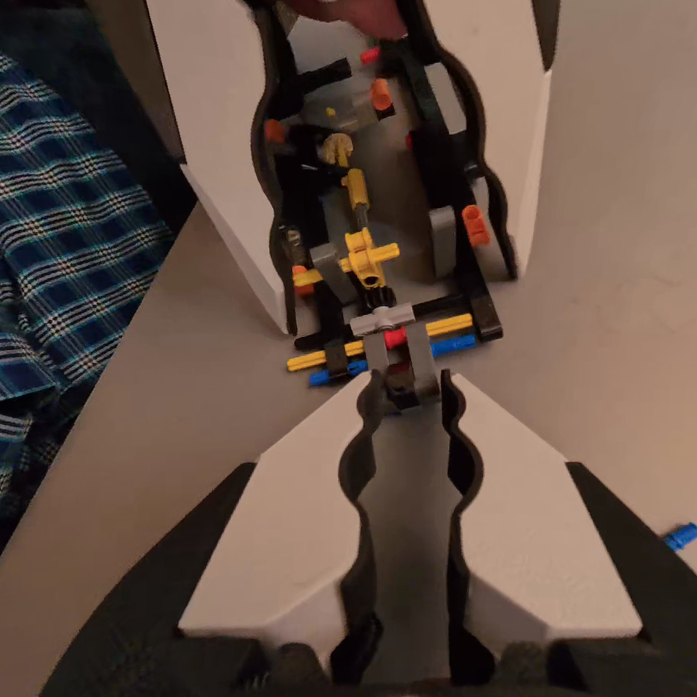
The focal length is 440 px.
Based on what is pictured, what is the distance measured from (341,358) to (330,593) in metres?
0.11

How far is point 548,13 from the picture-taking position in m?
0.12

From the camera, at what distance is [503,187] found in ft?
0.46

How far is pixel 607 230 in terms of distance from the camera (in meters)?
0.17

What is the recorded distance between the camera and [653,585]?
0.06 metres

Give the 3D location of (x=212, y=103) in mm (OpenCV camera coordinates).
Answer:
(-33, -61, 133)

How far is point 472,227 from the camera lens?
6.79 inches

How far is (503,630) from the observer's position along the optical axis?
0.197 ft

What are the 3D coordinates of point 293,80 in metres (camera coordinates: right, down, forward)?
(-0.020, -0.117, 0.228)

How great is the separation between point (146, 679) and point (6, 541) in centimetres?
18.4

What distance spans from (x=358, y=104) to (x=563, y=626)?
9.13 inches

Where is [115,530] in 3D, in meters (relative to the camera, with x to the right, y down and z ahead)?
(-0.085, 0.070, 0.171)

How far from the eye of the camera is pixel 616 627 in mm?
52

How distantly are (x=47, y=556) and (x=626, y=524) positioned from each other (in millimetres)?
197

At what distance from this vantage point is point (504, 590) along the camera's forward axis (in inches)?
2.35

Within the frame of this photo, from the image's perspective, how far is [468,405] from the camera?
0.11 m
